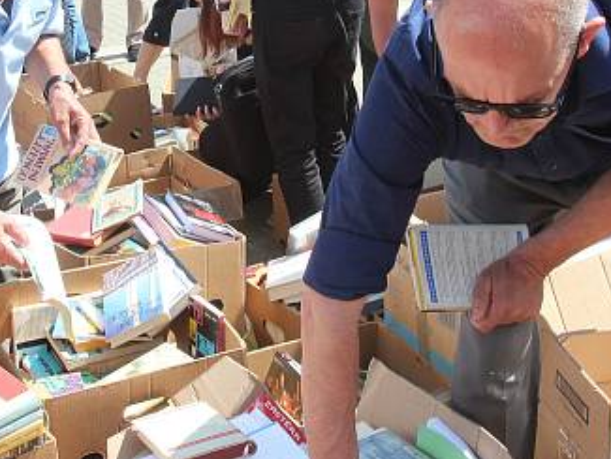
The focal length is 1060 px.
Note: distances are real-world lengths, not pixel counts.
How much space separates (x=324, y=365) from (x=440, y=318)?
3.03 feet

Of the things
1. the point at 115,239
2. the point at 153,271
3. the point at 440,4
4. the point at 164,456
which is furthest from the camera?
the point at 115,239

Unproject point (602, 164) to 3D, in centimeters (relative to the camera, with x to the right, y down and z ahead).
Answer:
(56, -13, 206)

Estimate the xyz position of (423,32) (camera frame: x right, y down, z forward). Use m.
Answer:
(0.20, -0.33, 1.78)

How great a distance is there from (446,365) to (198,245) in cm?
78

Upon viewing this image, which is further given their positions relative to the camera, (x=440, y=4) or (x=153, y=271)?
(x=153, y=271)

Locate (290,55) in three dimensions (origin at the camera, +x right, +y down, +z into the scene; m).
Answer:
(-0.05, -0.57, 3.46)

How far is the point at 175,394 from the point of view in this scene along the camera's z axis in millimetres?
2442

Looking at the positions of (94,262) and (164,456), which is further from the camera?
(94,262)

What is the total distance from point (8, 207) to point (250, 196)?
1.77m

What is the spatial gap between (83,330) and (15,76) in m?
0.68

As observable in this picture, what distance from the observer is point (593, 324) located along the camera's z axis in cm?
265

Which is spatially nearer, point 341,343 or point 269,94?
point 341,343

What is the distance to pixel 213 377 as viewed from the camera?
2.44m

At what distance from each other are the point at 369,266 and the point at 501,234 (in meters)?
0.48

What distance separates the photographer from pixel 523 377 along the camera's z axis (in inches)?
87.0

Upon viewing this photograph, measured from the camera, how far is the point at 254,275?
3200 millimetres

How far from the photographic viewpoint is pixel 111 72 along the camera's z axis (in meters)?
4.85

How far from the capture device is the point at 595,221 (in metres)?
2.00

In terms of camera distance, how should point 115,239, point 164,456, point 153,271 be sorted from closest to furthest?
1. point 164,456
2. point 153,271
3. point 115,239

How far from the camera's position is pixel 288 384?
249cm

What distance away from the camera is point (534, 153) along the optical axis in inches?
76.9

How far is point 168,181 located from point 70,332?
148 cm
